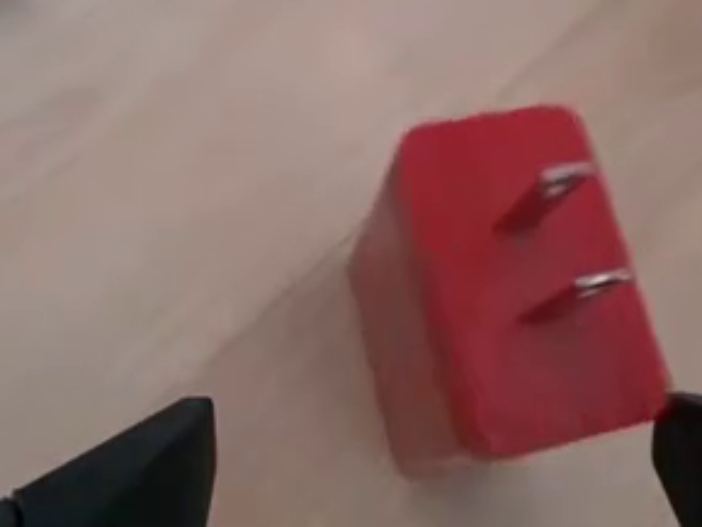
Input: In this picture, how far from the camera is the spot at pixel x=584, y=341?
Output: 0.102 meters
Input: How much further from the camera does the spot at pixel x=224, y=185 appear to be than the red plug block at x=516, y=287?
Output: 0.058 meters
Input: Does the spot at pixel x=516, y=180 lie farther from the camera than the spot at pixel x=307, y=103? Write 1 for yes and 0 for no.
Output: 0
